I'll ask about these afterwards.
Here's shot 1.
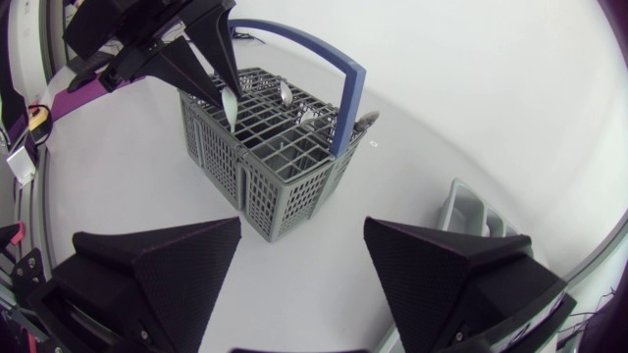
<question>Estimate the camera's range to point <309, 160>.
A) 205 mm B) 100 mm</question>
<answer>A) 205 mm</answer>
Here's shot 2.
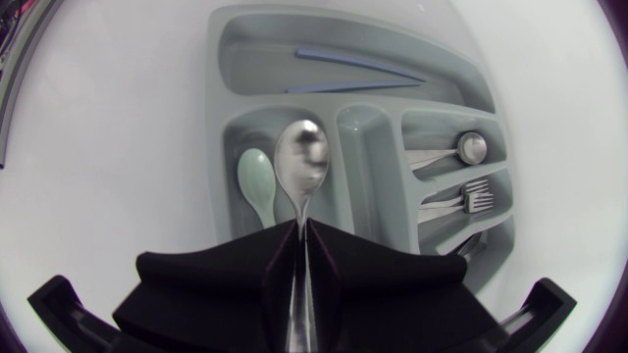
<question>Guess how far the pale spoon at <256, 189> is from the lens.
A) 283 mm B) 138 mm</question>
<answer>B) 138 mm</answer>
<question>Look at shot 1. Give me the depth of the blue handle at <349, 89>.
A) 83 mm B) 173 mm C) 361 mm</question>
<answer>B) 173 mm</answer>
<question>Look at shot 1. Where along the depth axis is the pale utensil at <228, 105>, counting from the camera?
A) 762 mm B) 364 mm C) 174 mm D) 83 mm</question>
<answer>C) 174 mm</answer>
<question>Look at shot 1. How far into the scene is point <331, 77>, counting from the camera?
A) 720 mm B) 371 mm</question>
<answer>A) 720 mm</answer>
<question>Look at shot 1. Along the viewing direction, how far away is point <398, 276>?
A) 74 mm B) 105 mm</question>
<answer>A) 74 mm</answer>
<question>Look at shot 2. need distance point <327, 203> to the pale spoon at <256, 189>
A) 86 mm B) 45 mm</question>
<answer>B) 45 mm</answer>
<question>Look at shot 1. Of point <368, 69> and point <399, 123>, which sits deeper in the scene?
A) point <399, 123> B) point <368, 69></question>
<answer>B) point <368, 69></answer>
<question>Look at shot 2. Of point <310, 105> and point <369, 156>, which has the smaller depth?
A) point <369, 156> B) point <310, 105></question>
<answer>B) point <310, 105></answer>
